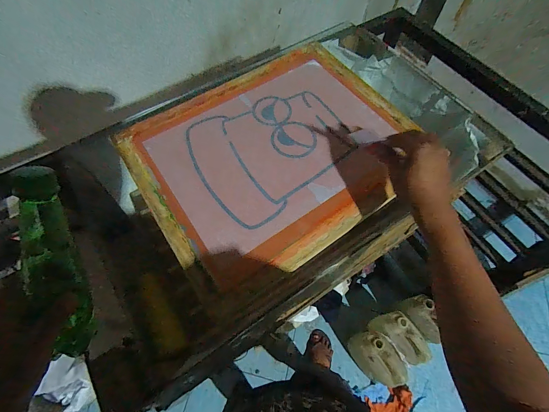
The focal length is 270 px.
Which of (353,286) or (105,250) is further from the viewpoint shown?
(353,286)

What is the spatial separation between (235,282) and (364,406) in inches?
46.56

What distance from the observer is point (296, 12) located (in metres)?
1.651

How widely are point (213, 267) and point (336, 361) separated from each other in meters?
1.120

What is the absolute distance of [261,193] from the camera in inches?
18.58

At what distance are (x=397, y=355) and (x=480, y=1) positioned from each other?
169.8cm

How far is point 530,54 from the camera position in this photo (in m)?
1.299

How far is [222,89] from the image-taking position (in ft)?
1.901

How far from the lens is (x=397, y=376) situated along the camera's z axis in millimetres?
995

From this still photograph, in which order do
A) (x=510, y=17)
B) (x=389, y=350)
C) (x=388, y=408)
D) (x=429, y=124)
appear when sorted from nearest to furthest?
(x=429, y=124), (x=389, y=350), (x=388, y=408), (x=510, y=17)

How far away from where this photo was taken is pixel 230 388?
1.195 metres

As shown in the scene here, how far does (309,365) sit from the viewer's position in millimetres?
1258

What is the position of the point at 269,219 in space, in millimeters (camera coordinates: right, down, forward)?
(-8, 22, 449)

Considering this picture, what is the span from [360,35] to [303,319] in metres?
0.884

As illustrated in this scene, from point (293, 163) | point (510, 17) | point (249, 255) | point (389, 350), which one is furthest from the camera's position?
point (510, 17)

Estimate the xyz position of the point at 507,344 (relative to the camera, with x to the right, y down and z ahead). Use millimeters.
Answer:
(249, 148, 290)

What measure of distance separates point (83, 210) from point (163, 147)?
27.2 cm

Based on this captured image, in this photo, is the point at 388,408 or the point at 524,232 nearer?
the point at 524,232

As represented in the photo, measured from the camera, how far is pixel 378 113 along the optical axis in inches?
21.61

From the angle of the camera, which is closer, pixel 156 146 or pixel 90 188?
pixel 156 146

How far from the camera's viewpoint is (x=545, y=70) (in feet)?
4.203

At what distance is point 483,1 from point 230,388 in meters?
2.188

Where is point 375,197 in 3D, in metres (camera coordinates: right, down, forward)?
(0.178, -0.014, 0.477)
